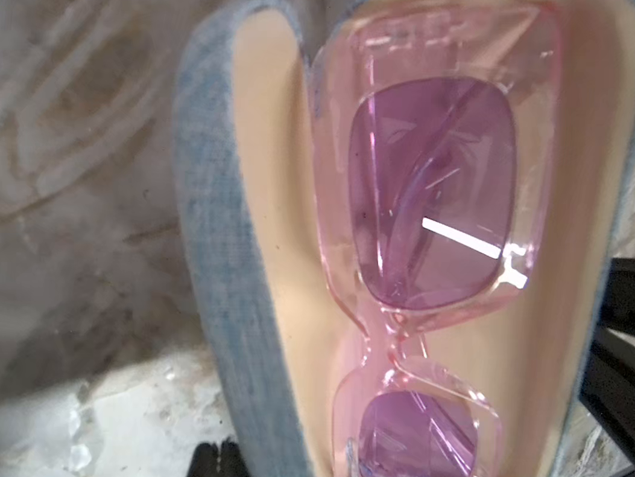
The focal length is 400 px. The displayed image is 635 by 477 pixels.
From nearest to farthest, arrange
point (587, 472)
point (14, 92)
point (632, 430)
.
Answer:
point (14, 92) < point (632, 430) < point (587, 472)

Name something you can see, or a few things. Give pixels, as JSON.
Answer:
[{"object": "case", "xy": [217, 208]}]

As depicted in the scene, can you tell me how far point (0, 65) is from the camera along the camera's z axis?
0.068 m

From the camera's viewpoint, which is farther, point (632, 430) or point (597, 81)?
point (632, 430)

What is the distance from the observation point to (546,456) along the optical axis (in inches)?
4.87

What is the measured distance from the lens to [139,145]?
0.089 m

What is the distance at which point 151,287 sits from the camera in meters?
0.101

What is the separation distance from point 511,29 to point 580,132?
21 millimetres

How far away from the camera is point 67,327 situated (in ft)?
0.299

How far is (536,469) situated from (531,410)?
1.9cm

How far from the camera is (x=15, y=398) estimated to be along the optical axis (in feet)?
0.291

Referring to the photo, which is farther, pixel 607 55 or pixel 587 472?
pixel 587 472

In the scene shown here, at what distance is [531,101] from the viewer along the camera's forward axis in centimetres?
8.6

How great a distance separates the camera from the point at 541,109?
0.281 ft

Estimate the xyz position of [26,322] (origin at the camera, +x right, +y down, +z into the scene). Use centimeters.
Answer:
(-7.0, 1.9, 8.5)

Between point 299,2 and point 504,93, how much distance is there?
0.166ft

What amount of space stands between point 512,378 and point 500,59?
7.1 cm

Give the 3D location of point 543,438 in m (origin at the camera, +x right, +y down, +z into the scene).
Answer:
(0.055, 0.048, 0.121)
